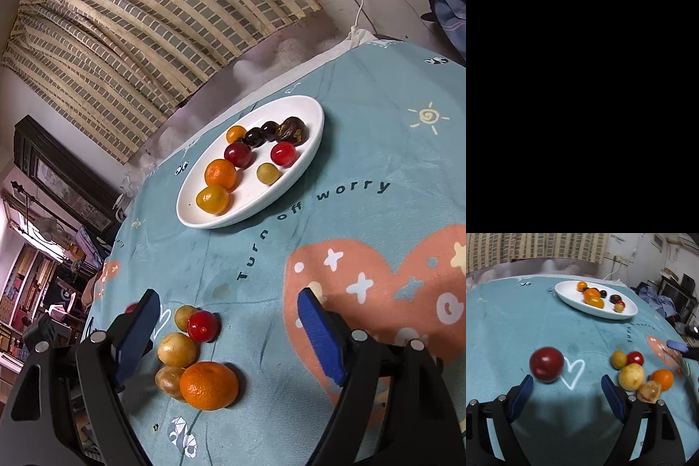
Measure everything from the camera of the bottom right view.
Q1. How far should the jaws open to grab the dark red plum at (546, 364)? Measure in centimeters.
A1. ~3.9 cm

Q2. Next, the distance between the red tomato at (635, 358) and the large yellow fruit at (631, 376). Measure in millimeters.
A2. ~42 mm

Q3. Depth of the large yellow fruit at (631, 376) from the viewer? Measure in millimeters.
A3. ~116 mm

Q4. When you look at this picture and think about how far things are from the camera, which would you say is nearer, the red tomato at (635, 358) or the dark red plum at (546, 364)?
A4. The dark red plum

